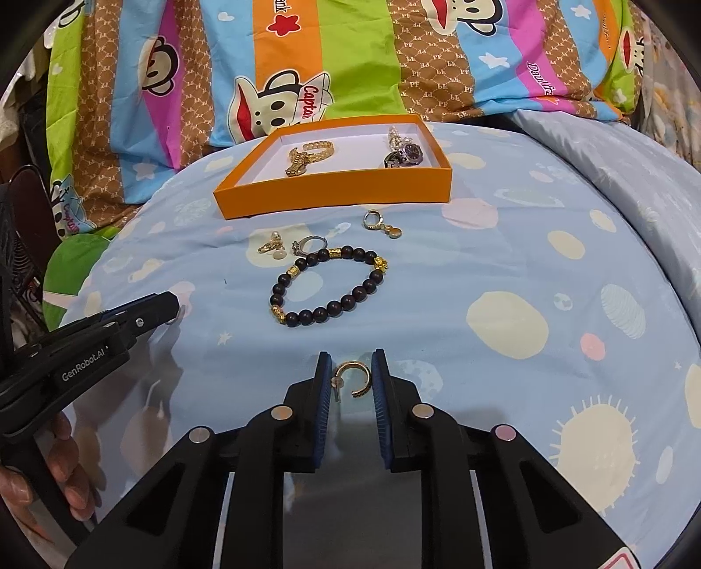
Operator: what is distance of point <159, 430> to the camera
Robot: About 11.2 centimetres
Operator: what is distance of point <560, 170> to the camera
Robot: About 24.4 centimetres
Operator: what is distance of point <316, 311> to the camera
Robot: About 14.4 centimetres
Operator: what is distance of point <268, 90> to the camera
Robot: About 39.4 centimetres
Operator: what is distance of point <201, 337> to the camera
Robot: About 15.0 centimetres
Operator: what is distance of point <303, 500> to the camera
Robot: About 8.8 centimetres
